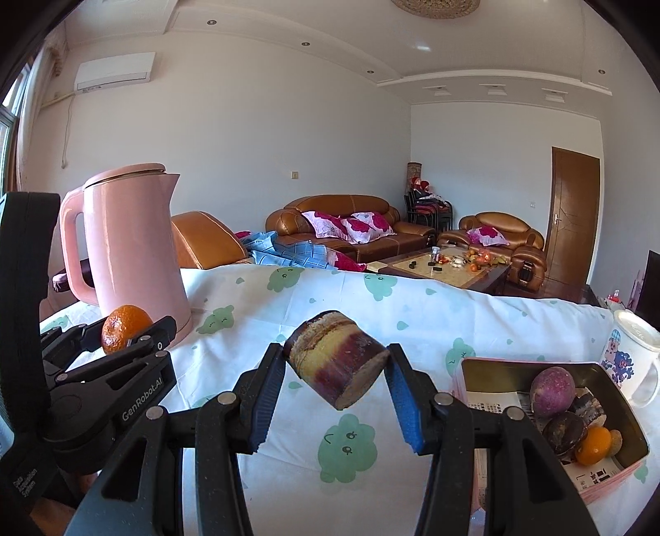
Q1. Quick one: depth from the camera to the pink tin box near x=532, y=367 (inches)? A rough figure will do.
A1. Roughly 7 inches.

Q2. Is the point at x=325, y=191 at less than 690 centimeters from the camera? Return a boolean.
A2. True

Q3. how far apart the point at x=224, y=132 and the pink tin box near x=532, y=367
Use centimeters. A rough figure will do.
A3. The distance is about 272 centimeters.

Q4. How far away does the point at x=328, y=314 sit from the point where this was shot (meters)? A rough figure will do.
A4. 0.11 meters, roughly.

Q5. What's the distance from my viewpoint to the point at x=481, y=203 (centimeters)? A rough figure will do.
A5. About 348 centimeters.

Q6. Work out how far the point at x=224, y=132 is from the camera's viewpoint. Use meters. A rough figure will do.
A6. 2.00 meters or so.

